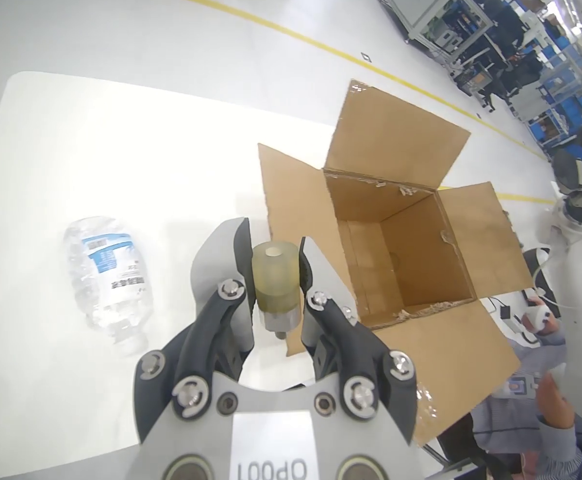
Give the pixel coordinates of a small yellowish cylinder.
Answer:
(275, 274)

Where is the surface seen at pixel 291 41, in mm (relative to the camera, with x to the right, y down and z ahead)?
(11, -1714, 1942)

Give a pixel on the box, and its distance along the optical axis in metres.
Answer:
(393, 134), 0.360 metres

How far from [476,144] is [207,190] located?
440.9 centimetres

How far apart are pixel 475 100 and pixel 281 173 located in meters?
6.093

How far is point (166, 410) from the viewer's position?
57 mm

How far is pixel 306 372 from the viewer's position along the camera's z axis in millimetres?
396

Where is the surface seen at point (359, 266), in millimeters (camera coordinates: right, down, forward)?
(156, 59, 532)

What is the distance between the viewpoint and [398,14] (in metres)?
3.446

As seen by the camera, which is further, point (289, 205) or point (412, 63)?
point (412, 63)

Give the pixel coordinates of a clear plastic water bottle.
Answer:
[111,274]

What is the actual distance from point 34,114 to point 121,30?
1.394 m

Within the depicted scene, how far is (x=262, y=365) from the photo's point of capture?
1.200 ft

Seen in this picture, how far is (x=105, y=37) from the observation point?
1.105 m

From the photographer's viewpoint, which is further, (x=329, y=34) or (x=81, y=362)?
(x=329, y=34)

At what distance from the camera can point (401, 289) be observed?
22.18 inches

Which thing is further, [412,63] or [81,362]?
[412,63]

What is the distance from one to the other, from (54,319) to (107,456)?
0.180 metres

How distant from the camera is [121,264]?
0.275m

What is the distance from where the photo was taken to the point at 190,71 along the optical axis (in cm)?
130.0
